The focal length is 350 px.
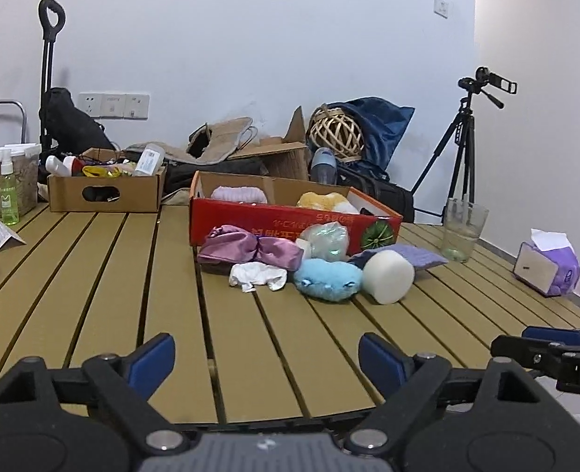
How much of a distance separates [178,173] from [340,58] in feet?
2.818

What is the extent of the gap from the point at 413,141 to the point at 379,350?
147.8 cm

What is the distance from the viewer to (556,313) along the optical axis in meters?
0.445

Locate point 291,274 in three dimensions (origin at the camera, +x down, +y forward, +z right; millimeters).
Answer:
(49, 440, 2)

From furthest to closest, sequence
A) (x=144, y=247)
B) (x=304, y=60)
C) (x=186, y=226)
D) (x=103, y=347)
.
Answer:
(x=304, y=60) > (x=186, y=226) > (x=144, y=247) > (x=103, y=347)

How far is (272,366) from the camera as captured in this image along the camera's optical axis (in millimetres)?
268

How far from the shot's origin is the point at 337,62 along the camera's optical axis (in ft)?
4.009

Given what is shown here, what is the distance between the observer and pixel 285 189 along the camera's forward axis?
717mm

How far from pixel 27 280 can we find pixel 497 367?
0.424 metres

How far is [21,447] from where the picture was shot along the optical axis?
1.60 inches

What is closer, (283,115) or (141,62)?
(141,62)

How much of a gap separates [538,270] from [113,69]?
131.2 cm

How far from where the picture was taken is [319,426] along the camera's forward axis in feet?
0.718

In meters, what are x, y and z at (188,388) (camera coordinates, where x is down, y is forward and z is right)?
(0.110, 0.229, -0.073)

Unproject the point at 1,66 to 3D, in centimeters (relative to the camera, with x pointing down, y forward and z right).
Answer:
(-63.4, 81.6, -101.9)

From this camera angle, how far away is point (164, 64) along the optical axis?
1.042 meters

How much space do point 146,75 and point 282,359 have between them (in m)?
1.108

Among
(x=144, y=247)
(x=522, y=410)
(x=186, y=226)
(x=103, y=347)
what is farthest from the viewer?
(x=186, y=226)

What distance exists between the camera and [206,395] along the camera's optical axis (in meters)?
0.226

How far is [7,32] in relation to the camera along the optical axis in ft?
2.547

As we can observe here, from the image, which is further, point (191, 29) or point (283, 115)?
point (283, 115)

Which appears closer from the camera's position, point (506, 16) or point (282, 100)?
point (282, 100)

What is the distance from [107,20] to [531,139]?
226.3cm
